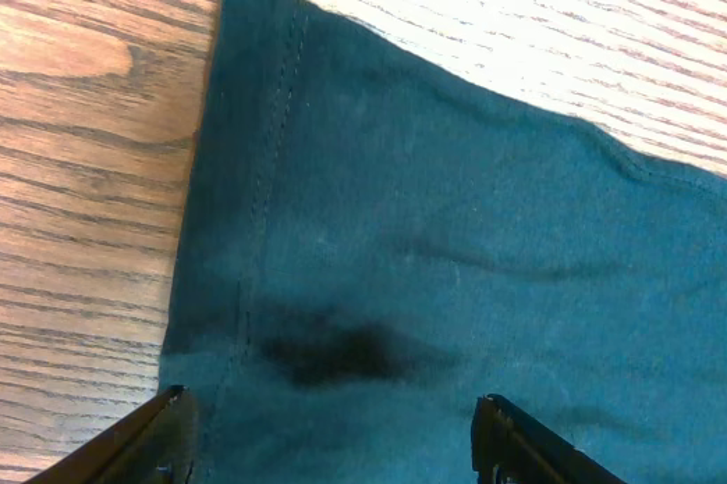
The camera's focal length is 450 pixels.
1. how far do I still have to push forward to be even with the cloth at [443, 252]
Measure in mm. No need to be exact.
55 mm or so.
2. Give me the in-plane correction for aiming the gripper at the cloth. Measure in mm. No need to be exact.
Move the gripper 33 mm to the right and 10 mm up.
